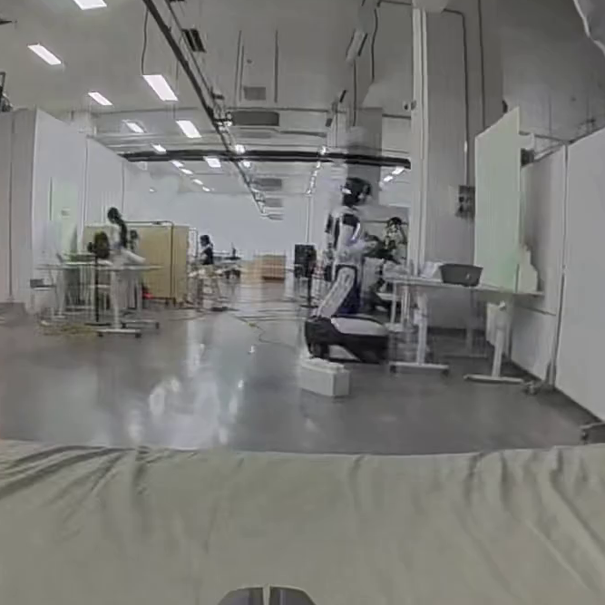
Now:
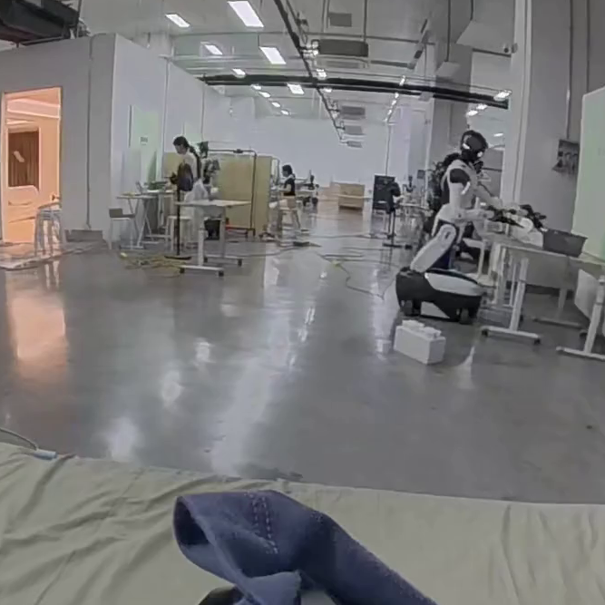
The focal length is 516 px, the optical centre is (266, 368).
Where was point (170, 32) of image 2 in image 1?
[92, 110]
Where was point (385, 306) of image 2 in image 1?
[301, 358]
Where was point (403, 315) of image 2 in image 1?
[310, 357]
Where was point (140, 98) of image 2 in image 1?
[60, 172]
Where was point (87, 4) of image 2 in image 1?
[10, 80]
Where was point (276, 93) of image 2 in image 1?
[196, 170]
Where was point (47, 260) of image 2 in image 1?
out of view
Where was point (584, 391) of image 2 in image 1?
[494, 412]
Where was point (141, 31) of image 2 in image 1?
[65, 109]
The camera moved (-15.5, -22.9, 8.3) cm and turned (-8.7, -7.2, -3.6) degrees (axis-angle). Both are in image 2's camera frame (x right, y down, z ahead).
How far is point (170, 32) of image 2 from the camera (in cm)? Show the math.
Match in image 1: (92, 110)
Lens distortion: too large to triangulate
Estimated depth ≈ 674.7 cm
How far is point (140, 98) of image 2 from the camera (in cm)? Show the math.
Match in image 1: (60, 172)
Lens distortion: too large to triangulate
Estimated depth ≈ 664.2 cm
